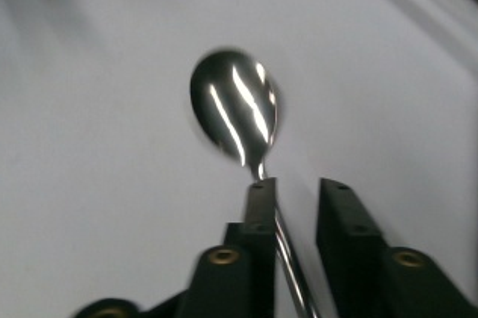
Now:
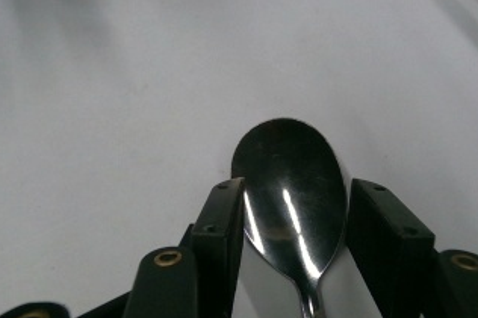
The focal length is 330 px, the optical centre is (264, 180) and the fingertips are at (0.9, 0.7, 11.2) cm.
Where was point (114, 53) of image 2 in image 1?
[92, 34]
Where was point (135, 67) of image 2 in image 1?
[111, 42]
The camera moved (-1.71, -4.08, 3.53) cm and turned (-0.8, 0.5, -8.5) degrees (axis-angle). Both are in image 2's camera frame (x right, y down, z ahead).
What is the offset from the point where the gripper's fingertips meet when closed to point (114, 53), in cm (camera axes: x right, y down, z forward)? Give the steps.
In image 1: (92, 34)
Lens distortion: small
Corrected for the turn = (92, 34) rotated by (0.8, -0.5, 8.5) degrees = (111, 3)
Disparity in y = 3 - 53 = -50 px
Pixels from centre = 3 - 180 = -177 px
Depth = (focal length * move down - pixels from centre * move ahead) / disparity = (330 * (-4.08) - (-177) * 3.53) / (-50) = (-1346.4 - (-624.81)) / (-50) = -721.59 / (-50) = 14.4 cm
Right of the camera = (x - centre x) * depth / focal length = (114 - 264) * 14.4 / 330 = -6.5 cm
Down from the camera = (y - centre y) * depth / focal length = (53 - 180) * 14.4 / 330 = -5.5 cm
Offset = (right, down, depth) - fingertips = (-6.5, -5.5, 14.4) - (0.9, 0.7, 11.2) = (-7.4, -6.2, 3.2) cm
Between the fingers? no
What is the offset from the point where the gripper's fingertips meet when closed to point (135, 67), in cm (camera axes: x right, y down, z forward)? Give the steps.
In image 1: (111, 42)
Lens distortion: small
Corrected for the turn = (111, 42) rotated by (0.8, -0.5, 8.5) degrees = (129, 14)
Disparity in y = 14 - 67 = -53 px
Pixels from centre = 14 - 180 = -166 px
Depth = (focal length * move down - pixels from centre * move ahead) / disparity = (330 * (-4.08) - (-166) * 3.53) / (-53) = (-1346.4 - (-585.98)) / (-53) = -760.42 / (-53) = 14.3 cm
Right of the camera = (x - centre x) * depth / focal length = (135 - 264) * 14.3 / 330 = -5.6 cm
Down from the camera = (y - centre y) * depth / focal length = (67 - 180) * 14.3 / 330 = -4.9 cm
Offset = (right, down, depth) - fingertips = (-5.6, -4.9, 14.3) - (0.9, 0.7, 11.2) = (-6.5, -5.6, 3.1) cm
Between the fingers? no
